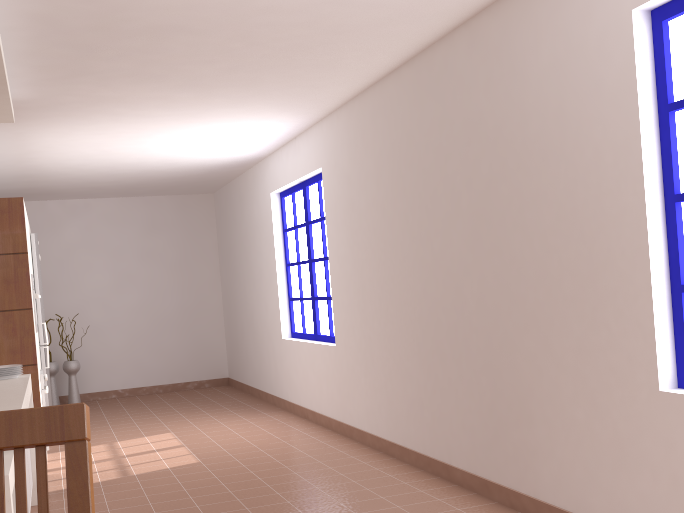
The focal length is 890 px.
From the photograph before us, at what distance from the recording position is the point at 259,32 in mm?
4528

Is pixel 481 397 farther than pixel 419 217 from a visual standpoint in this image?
No

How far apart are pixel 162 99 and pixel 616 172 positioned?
11.0ft

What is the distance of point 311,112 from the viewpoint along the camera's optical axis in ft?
22.0

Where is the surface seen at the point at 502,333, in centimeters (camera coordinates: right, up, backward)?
(81, -39, -444)

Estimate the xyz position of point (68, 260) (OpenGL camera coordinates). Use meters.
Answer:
(-3.36, -0.05, -10.99)

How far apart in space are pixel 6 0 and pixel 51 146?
143 inches

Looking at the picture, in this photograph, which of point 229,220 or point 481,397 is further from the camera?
point 229,220

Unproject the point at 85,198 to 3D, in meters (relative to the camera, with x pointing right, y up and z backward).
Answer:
(-3.16, 0.71, -11.05)

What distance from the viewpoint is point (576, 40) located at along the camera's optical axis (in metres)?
3.69

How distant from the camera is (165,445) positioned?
7205mm

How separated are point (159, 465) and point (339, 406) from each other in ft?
4.97

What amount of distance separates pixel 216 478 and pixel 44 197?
19.6ft

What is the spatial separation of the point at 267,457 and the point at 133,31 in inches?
128

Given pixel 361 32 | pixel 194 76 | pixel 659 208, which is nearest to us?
pixel 659 208

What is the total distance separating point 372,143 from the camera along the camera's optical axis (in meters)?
6.00

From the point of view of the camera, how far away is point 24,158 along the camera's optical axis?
777cm

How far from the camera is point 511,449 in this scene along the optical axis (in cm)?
442

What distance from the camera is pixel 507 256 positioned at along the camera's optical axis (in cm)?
434

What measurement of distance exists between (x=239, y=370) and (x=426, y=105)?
20.8 feet

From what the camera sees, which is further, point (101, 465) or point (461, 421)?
point (101, 465)

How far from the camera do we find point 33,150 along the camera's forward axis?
292 inches

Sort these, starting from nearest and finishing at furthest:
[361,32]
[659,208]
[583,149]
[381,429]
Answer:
[659,208]
[583,149]
[361,32]
[381,429]
